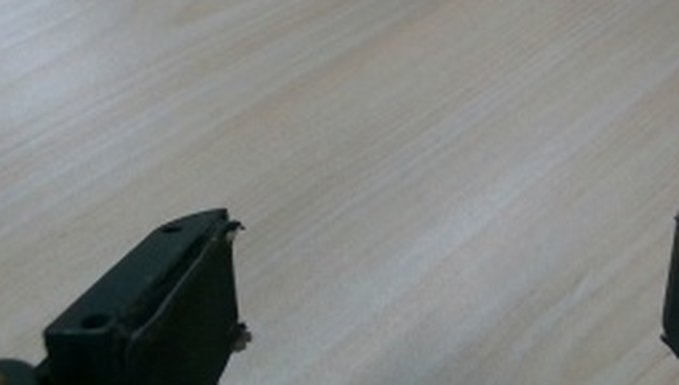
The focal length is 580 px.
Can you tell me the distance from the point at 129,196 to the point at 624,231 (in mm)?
142

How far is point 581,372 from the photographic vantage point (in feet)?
0.442

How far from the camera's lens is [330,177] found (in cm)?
17.4

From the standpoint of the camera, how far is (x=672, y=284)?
0.088 m

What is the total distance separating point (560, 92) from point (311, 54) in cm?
8.5

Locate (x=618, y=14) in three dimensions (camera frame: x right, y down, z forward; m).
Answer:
(0.102, -0.065, 0.202)

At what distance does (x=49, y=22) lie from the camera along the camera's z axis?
8.77 inches

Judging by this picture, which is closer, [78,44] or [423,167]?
[423,167]

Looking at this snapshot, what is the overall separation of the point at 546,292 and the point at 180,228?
0.097m

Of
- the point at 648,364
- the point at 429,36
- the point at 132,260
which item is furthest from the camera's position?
the point at 429,36

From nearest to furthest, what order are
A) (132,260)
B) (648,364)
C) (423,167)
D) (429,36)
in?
(132,260) → (648,364) → (423,167) → (429,36)

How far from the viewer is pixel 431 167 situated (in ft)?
0.566

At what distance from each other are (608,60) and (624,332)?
0.322 ft

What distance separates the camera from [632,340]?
137 millimetres

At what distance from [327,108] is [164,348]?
124 mm

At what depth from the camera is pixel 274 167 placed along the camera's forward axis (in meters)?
0.178

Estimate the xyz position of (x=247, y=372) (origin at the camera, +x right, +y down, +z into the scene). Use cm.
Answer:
(-2.2, 4.4, 14.4)

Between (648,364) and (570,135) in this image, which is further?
(570,135)

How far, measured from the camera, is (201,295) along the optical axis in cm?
8.7

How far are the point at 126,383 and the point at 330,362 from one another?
8.1cm

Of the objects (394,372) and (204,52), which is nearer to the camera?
(394,372)

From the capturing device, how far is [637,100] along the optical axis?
0.588 ft

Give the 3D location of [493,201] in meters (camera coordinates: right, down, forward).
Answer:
(0.044, 0.003, 0.164)
